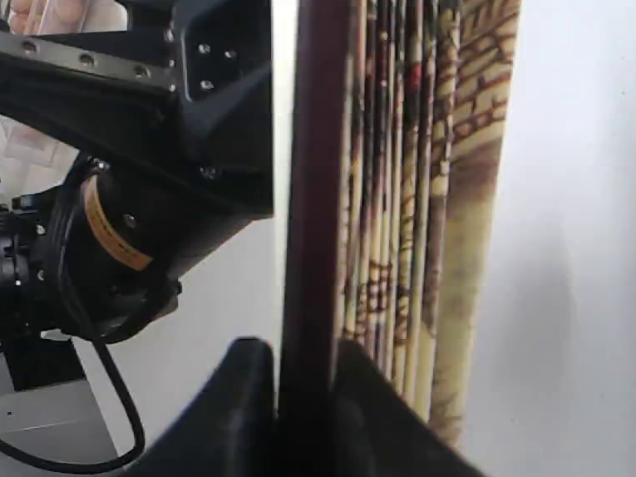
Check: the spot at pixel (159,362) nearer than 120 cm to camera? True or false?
True

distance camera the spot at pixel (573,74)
That's 31.7 cm.

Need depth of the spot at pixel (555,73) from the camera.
It's 32.5 cm away.

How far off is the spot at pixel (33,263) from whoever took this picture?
Estimated at 30.2 cm.

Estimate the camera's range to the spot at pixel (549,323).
That's 30.4 cm.

